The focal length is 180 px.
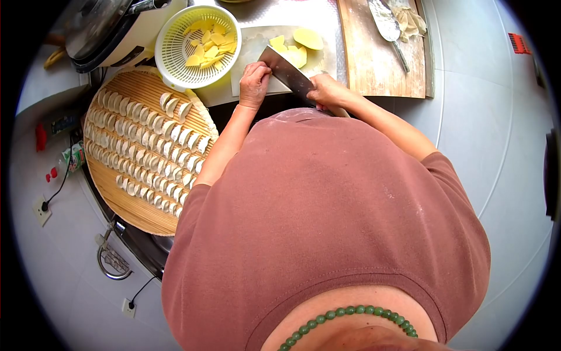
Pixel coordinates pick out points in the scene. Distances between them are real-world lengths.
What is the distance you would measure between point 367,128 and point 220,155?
0.282 metres

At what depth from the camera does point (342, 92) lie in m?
0.319

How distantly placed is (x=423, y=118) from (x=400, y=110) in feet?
0.513

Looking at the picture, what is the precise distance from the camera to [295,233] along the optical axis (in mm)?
153

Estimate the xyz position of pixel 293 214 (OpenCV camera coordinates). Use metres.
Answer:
(0.008, 0.037, 0.167)

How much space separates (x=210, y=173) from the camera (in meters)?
0.332

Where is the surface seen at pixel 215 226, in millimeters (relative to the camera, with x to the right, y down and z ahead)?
(-79, 58, 189)

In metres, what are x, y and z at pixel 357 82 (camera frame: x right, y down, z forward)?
(0.212, -0.269, 0.446)

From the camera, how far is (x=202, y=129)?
0.435 m

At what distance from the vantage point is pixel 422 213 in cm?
13.7

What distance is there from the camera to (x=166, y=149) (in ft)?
1.390

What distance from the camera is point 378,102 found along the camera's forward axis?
2.453 feet

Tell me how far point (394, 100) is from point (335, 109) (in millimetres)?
546

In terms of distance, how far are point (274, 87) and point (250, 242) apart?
1.374ft

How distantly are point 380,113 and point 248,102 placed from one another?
0.293 meters

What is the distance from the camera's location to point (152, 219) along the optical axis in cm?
54.1

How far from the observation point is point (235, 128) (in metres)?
0.388

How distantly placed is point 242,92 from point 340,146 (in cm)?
29.8
